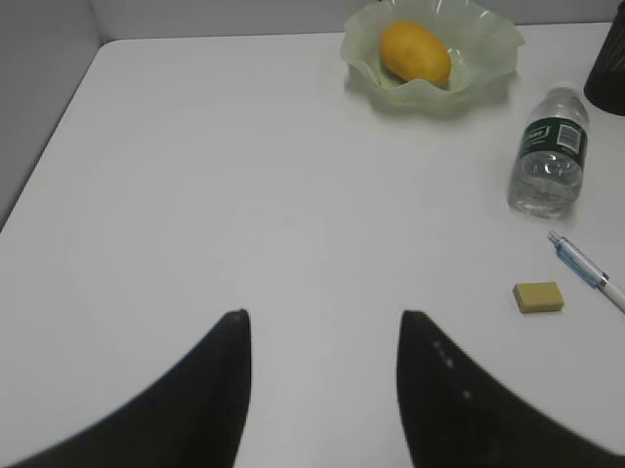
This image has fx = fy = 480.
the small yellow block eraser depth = 0.382 metres
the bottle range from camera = 0.421 metres
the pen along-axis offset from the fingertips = 0.277 metres
